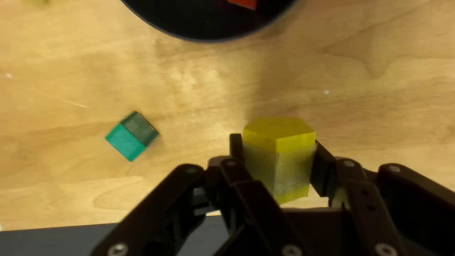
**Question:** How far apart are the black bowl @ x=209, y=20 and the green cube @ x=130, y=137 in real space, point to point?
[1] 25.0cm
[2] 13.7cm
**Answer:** [2]

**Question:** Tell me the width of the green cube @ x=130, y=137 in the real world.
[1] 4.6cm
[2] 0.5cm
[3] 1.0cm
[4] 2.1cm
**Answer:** [1]

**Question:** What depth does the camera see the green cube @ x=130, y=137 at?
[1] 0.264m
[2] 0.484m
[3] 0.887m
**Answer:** [1]

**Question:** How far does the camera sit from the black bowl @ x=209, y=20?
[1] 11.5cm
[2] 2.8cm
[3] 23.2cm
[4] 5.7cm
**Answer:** [3]

